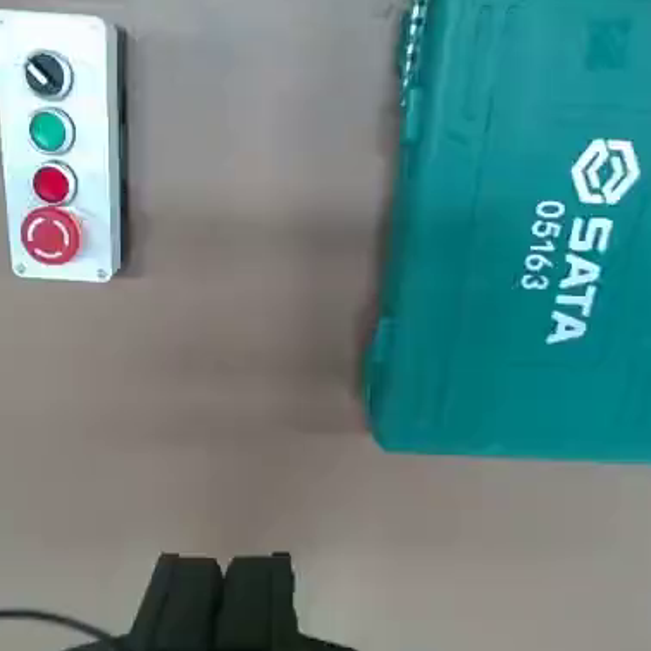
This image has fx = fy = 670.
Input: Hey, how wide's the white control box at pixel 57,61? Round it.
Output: About 8 centimeters
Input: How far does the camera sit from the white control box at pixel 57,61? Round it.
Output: About 41 centimeters
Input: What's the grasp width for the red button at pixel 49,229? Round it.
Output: About 4 centimeters
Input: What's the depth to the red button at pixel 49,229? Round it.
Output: About 44 centimeters
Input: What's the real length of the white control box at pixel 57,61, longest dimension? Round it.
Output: About 17 centimeters
